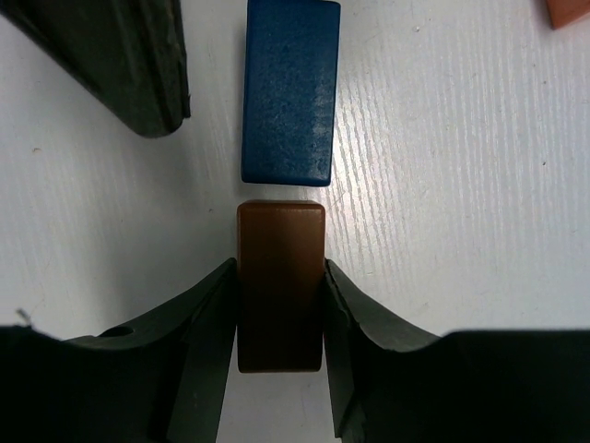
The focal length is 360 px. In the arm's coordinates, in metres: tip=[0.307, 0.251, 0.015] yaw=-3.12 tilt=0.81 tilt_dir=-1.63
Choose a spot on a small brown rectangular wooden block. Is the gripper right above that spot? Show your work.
Small brown rectangular wooden block: pixel (281, 287)
Going straight down, the gripper lands at: (279, 267)
Gap right in the picture ~ 0.000 m
Gap up in the picture ~ -0.002 m
Picture right, in the arm's axes = (cos(yaw), sin(yaw)) = (cos(-3.12), sin(-3.12)) = (-1.000, -0.022)
Picture up, in the arm's axes = (-sin(yaw), cos(yaw)) = (0.022, -1.000)
Move = gap right * picture right + gap up * picture up = 0.000 * (-1.000, -0.022) + (-0.002) * (0.022, -1.000) = (0.000, 0.002) m
Target = tip + move = (0.307, 0.251) + (0.000, 0.002) = (0.307, 0.253) m
Distance to move = sqrt(0.000**2 + 0.002**2) = 0.002 m
Lined up (within 0.02 m)? 0.002 < 0.02, so yes
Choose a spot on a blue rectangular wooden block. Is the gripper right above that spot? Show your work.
Blue rectangular wooden block: pixel (290, 92)
Going straight down, the gripper lands at: (279, 267)
Gap right in the picture ~ 0.002 m
Gap up in the picture ~ 0.062 m
Picture right, in the arm's axes = (cos(yaw), sin(yaw)) = (cos(-3.12), sin(-3.12)) = (-1.000, -0.022)
Picture up, in the arm's axes = (-sin(yaw), cos(yaw)) = (0.022, -1.000)
Move = gap right * picture right + gap up * picture up = 0.002 * (-1.000, -0.022) + 0.062 * (0.022, -1.000) = (-0.001, -0.062) m
Target = tip + move = (0.307, 0.251) + (-0.001, -0.062) = (0.306, 0.189) m
Distance to move = sqrt((-0.001)**2 + (-0.062)**2) = 0.062 m
Lined up (within 0.02 m)? 0.062 >= 0.02, so no
